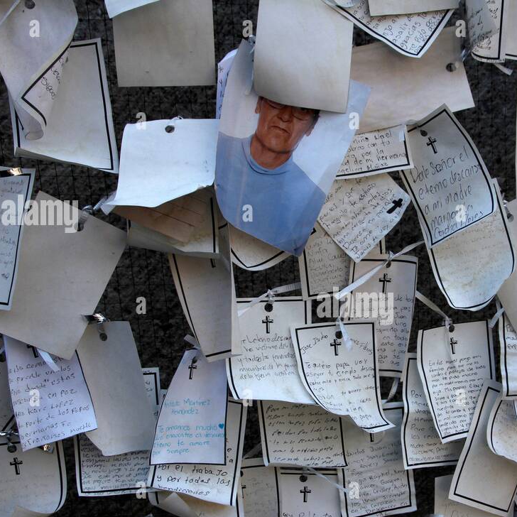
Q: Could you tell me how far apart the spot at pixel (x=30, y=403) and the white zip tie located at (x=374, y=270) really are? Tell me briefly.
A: About 0.3m, straight-line.
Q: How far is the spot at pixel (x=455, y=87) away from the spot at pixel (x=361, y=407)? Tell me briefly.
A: Roughly 0.3m in a straight line.
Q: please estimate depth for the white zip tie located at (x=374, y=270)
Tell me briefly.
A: Somewhere near 1.2m.
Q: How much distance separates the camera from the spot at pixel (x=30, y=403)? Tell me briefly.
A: 1.2m, roughly.
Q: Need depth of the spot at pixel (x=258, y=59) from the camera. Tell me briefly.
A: 1.1m from the camera.
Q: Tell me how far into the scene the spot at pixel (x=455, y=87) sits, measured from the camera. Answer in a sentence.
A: The depth is 1.2m.
